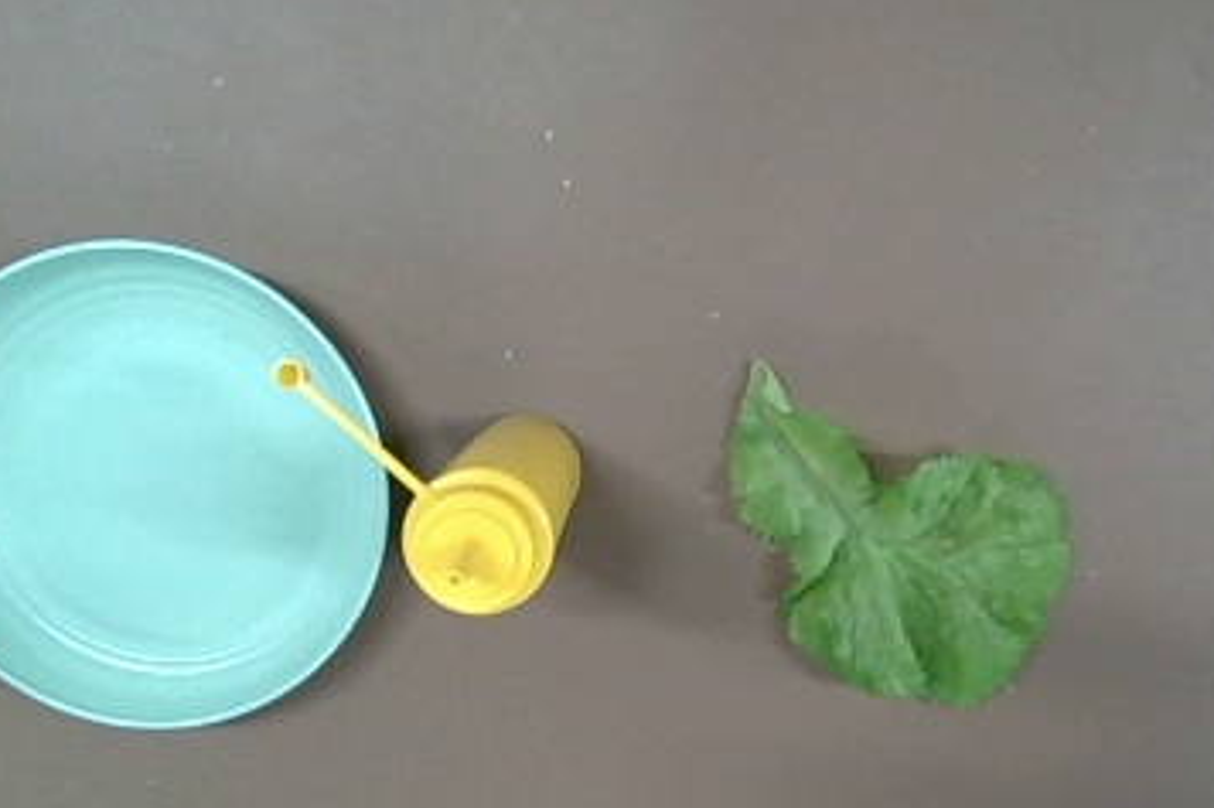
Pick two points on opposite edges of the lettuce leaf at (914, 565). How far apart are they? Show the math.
Real size ~ 14.6 cm
Edges: (731, 494), (1049, 618)
Size in pixels = sqrt((1049 - 731)**2 + (618 - 494)**2) = 341 px
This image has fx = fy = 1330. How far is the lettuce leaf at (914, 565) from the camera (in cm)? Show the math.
Distance from the camera = focal length * real size / size in pixels = 1330 * 14.6 / 341 = 56.9 cm
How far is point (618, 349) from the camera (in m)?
0.547
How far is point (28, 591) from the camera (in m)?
0.547
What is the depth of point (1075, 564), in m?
0.570
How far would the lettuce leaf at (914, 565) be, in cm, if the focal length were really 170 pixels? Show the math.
Distance from the camera = focal length * real size / size in pixels = 170 * 14.6 / 341 = 7.3 cm
